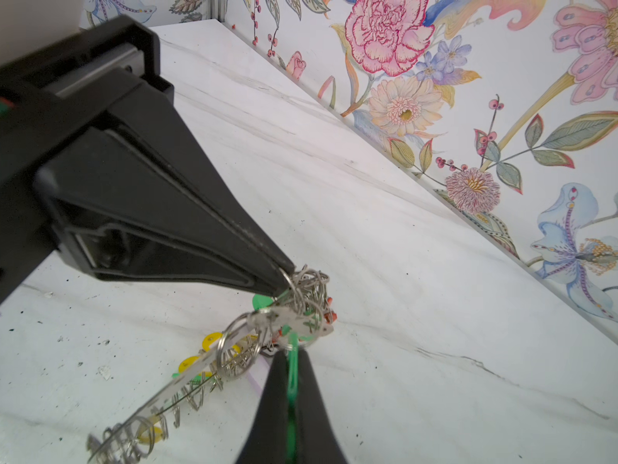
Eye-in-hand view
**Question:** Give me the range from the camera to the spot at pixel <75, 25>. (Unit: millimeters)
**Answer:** 73

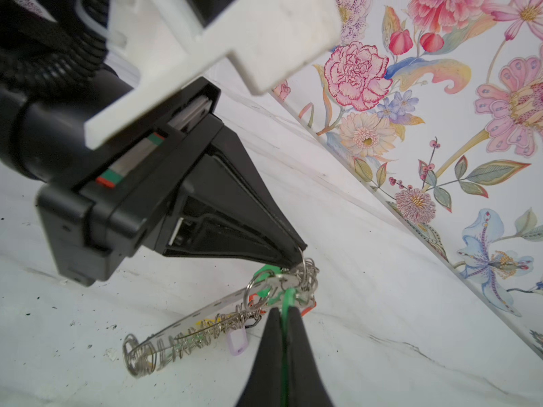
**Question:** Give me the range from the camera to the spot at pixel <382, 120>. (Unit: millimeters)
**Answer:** 493

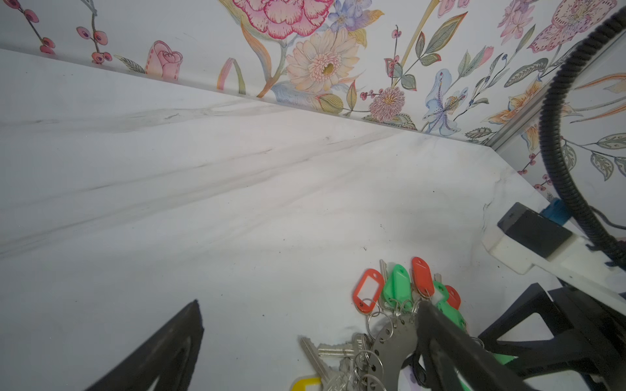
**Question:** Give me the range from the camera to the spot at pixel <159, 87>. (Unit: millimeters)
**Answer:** 323

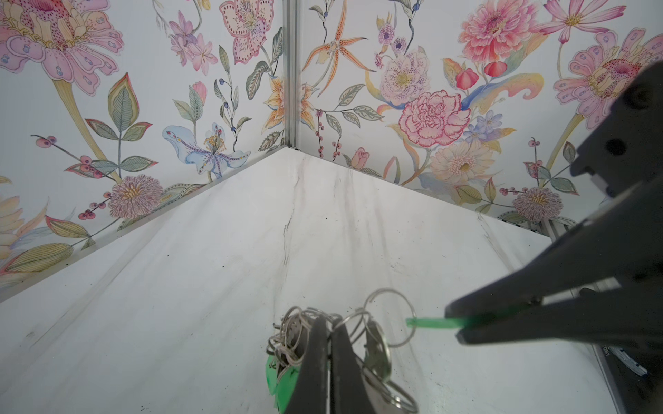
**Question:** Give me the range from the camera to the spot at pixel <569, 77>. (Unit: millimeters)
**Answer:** 444

